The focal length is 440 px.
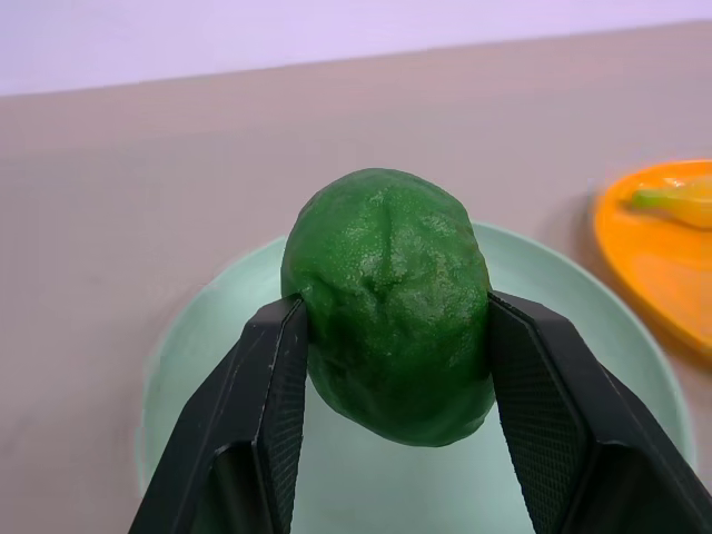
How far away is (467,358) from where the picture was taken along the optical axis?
0.298 feet

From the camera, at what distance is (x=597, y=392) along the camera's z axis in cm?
6.4

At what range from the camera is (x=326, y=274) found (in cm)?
9.2

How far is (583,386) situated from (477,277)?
3.5 centimetres

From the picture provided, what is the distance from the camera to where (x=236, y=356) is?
0.073 m

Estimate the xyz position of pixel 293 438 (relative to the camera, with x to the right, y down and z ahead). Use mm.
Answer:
(-11, 30, 78)

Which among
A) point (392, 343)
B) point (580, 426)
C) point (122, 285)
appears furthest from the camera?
point (122, 285)

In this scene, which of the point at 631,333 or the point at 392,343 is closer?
the point at 392,343

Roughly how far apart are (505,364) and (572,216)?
0.232 metres

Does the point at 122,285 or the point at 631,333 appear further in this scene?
the point at 122,285

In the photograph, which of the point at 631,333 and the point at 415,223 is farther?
the point at 631,333

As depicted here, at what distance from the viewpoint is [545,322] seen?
3.03 inches

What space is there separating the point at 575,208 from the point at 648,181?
0.159ft

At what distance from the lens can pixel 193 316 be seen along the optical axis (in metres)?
0.199

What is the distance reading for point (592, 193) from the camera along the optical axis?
0.306 m

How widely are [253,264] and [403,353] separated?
0.150 meters

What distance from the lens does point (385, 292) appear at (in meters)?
0.089

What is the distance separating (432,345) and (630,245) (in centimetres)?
21.5

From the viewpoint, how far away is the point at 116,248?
26.8 cm

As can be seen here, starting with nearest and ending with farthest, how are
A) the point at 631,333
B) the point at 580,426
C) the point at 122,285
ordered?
the point at 580,426, the point at 631,333, the point at 122,285

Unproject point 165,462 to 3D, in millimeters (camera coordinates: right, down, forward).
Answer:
(-26, 26, 60)

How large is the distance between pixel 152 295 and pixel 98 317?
28 millimetres

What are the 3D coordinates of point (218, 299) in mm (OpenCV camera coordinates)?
(-65, 14, 209)
